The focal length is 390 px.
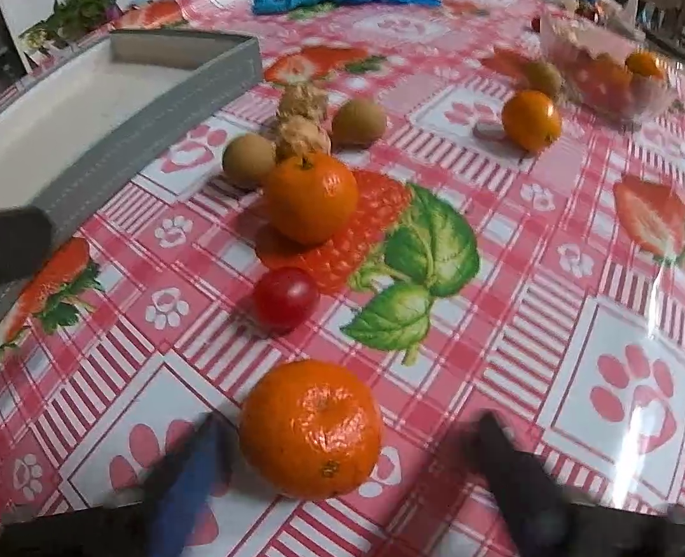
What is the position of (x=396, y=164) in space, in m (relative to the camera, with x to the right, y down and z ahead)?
(0.027, -0.057, 0.188)

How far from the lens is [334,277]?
150 millimetres

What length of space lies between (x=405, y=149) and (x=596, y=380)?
142mm

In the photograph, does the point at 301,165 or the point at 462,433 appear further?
the point at 301,165

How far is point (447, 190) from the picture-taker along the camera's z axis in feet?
0.580

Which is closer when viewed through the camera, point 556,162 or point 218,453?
point 218,453

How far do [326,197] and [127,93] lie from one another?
0.228m

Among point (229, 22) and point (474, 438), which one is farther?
point (229, 22)

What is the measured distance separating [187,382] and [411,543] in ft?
0.299

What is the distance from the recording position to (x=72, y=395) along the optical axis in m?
0.123

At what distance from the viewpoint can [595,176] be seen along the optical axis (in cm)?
18.9

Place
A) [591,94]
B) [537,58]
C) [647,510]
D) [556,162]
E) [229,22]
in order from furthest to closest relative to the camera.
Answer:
1. [229,22]
2. [537,58]
3. [591,94]
4. [556,162]
5. [647,510]

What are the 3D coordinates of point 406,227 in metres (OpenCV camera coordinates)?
(0.027, -0.022, 0.163)

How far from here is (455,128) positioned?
0.683 feet

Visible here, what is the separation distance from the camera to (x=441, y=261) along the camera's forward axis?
153 mm

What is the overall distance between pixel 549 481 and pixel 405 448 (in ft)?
0.166

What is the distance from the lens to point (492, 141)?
0.663 feet

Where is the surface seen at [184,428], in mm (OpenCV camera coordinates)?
(-54, 49, 117)

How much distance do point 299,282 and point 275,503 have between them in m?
0.071

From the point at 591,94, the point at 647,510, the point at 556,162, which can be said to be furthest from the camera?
the point at 591,94

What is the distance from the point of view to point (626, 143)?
0.703 ft

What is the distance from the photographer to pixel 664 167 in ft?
0.664

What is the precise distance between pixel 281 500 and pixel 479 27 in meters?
0.425
